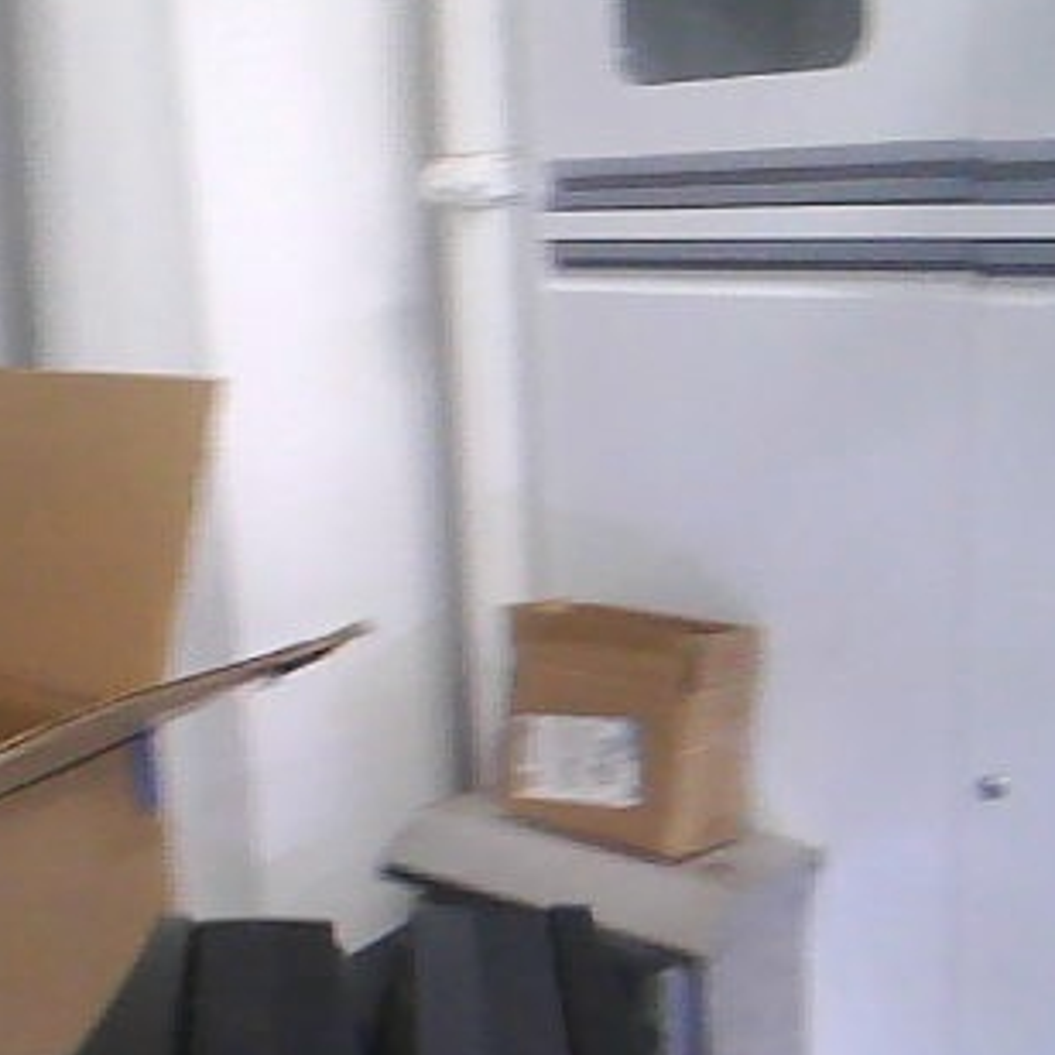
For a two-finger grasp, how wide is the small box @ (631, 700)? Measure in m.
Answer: 0.21 metres.
